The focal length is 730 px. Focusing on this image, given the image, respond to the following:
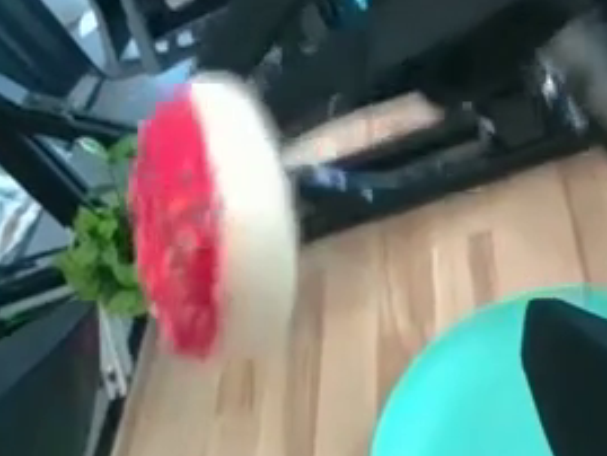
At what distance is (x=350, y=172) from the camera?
2.031ft

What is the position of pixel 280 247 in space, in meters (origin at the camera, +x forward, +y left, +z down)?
(0.116, 0.004, 0.003)

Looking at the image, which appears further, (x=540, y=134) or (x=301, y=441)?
(x=540, y=134)

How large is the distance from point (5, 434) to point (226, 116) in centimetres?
6.4

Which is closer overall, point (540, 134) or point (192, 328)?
point (192, 328)

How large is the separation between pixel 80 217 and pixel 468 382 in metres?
0.30

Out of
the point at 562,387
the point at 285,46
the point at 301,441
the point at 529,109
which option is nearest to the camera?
the point at 562,387

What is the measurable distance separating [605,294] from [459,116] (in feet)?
0.74

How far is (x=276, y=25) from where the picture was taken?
0.15 metres

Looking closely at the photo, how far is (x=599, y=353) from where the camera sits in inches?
3.59

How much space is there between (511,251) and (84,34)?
3362 millimetres

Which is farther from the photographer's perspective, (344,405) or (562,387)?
(344,405)

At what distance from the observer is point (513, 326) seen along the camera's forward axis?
447mm

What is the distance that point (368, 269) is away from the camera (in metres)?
0.57

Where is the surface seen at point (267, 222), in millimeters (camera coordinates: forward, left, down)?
(115, 6, -1)

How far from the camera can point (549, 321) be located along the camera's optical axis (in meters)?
0.10

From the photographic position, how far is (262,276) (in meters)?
0.12

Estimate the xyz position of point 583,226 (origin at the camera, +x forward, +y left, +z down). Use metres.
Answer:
(0.493, -0.183, -0.001)

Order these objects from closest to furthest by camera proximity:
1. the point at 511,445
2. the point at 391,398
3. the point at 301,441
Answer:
1. the point at 511,445
2. the point at 391,398
3. the point at 301,441

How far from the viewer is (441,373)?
0.45 meters

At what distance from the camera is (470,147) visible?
57.3cm

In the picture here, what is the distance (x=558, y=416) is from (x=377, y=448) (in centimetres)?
34.5

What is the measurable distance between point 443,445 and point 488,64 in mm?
313
